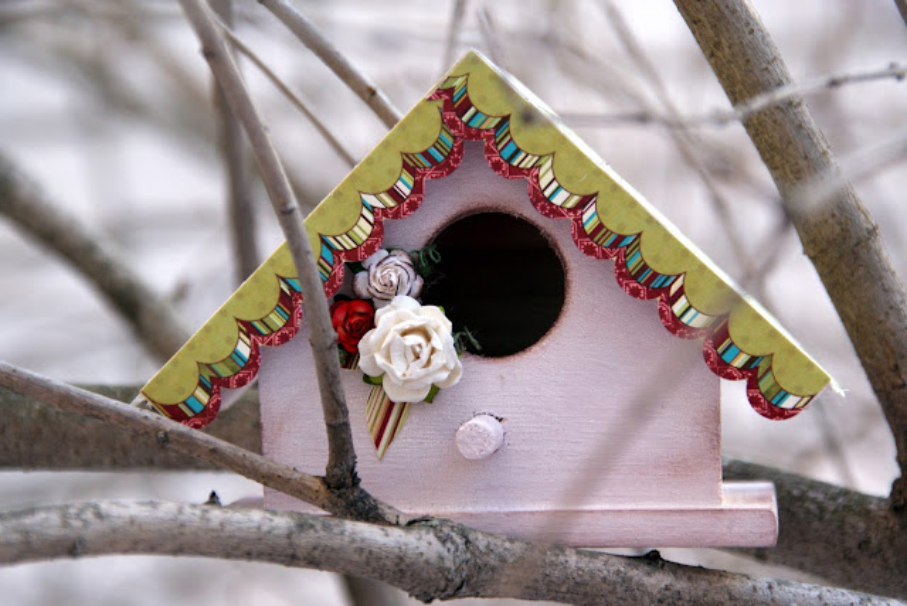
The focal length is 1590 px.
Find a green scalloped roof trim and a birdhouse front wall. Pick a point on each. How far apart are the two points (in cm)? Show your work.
Green scalloped roof trim: pixel (569, 172), depth ~ 38.2 cm
Birdhouse front wall: pixel (540, 394), depth ~ 40.3 cm
Offset across the image ~ 5.5 cm
Depth offset = 40.3 - 38.2 = 2.1 cm
Straight-line distance = sqrt(offset across the image**2 + depth offset**2) = sqrt(5.5**2 + 2.1**2) = 5.9 cm
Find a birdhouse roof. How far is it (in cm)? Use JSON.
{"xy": [550, 194], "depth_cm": 38.6}
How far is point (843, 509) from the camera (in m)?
0.429
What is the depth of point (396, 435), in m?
0.408
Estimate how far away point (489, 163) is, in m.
0.389
